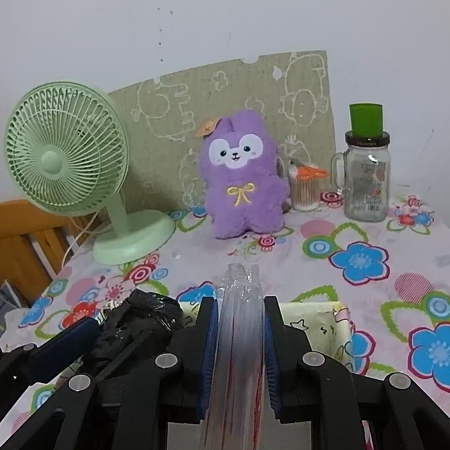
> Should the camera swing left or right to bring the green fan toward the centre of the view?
Left
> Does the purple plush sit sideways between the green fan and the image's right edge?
Yes
